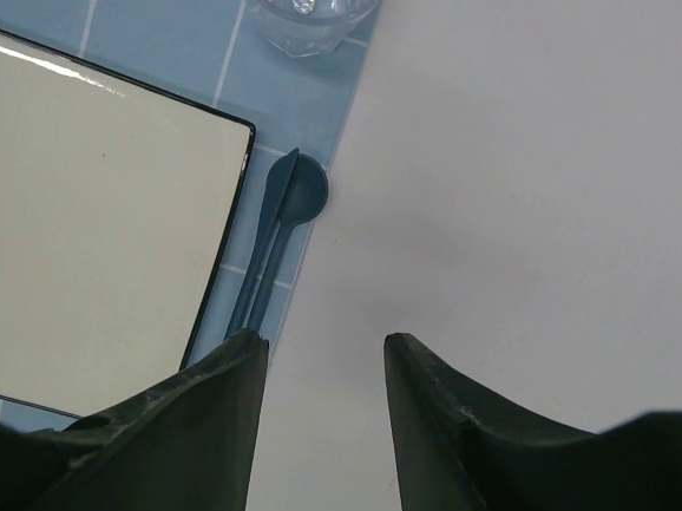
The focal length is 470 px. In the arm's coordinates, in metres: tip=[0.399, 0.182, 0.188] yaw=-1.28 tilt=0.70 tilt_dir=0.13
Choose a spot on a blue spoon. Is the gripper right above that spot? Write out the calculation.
Blue spoon: at (307, 191)
Where the gripper would land: (295, 263)
Error right in the picture ≈ 0.007 m
Error up in the picture ≈ 0.048 m
Picture right, in the arm's axes = (cos(yaw), sin(yaw)) = (cos(-1.28), sin(-1.28)) = (0.287, -0.958)
Picture up, in the arm's axes = (-sin(yaw), cos(yaw)) = (0.958, 0.287)
Move = error right × picture right + error up × picture up = 0.007 × (0.287, -0.958) + 0.048 × (0.958, 0.287) = (0.048, 0.007) m
Target = tip + move = (0.399, 0.182) + (0.048, 0.007) = (0.447, 0.189) m
Length of the move = √(0.048² + 0.007²) = 0.049 m
Lined up (within 0.02 m)? 0.049 ≥ 0.02, so no
